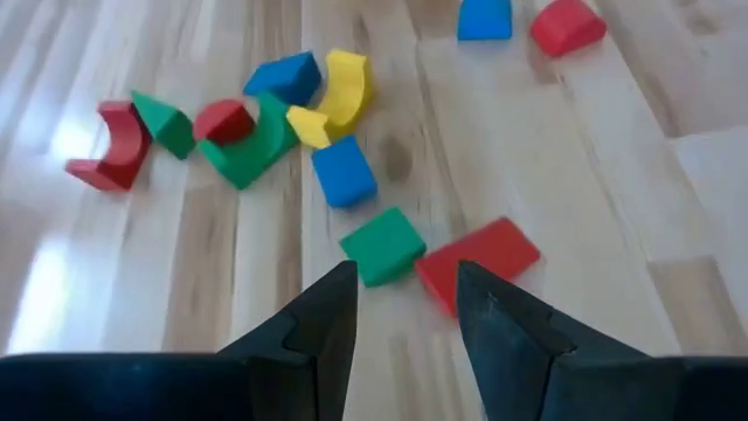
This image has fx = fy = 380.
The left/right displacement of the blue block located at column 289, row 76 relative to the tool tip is 71 millimeters left.
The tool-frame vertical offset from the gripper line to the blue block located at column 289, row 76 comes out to 56 millimeters up.
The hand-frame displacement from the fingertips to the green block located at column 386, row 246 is 5 millimeters left, 27 millimeters down and 82 millimeters forward.
